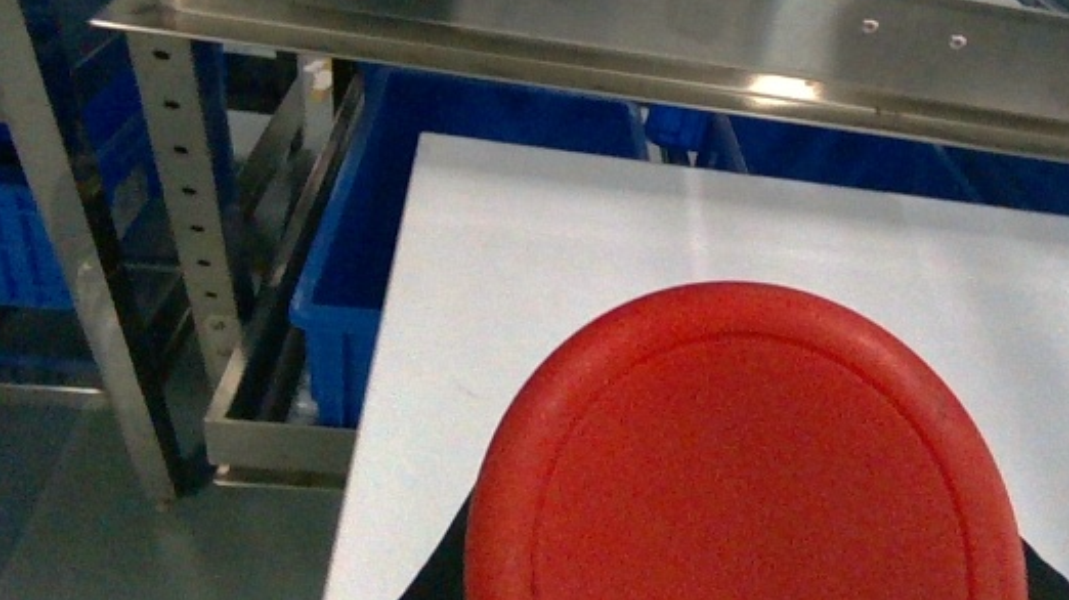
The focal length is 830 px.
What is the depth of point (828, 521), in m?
0.065
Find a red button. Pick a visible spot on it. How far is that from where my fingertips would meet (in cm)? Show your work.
Where the fingertips would meet: pixel (690, 382), depth ≈ 10.0 cm
Red button: pixel (742, 494), depth ≈ 6.7 cm
Forward = object depth - fingertip depth = 6.7 - 10.0 = -3.3 cm
Right of the fingertips ≈ 0.1 cm
Down from the fingertips ≈ 0.2 cm
Straight-line distance = sqrt(forward^2 + right^2 + down^2) = sqrt((-3.3)^2 + 0.1^2 + 0.2^2) = 3.3 cm
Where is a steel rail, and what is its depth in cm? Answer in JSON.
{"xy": [623, 15], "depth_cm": 46.3}
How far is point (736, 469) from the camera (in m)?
0.067
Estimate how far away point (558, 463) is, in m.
0.064
